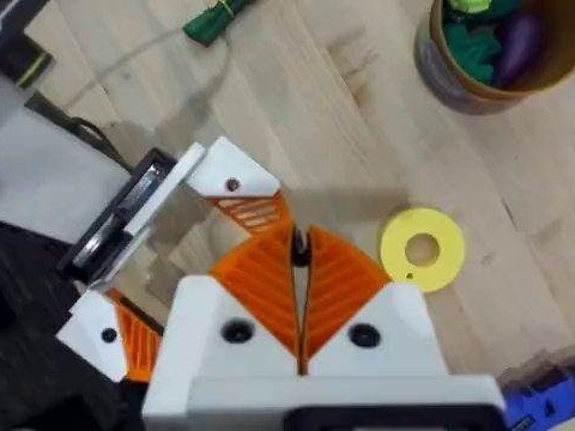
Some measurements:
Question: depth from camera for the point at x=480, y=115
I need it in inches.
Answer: The point at x=480, y=115 appears at a camera distance of 18.3 in.

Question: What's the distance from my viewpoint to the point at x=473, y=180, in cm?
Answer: The point at x=473, y=180 lies at roughly 46.8 cm from the camera.

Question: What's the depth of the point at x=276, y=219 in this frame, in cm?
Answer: From the viewpoint of this photo, the point at x=276, y=219 is 30.4 cm away.

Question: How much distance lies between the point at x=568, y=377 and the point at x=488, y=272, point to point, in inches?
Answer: In the real scene, the point at x=568, y=377 and the point at x=488, y=272 are separated by 5.1 in, point to point.

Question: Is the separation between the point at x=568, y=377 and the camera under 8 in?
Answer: No

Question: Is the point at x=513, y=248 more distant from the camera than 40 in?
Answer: No

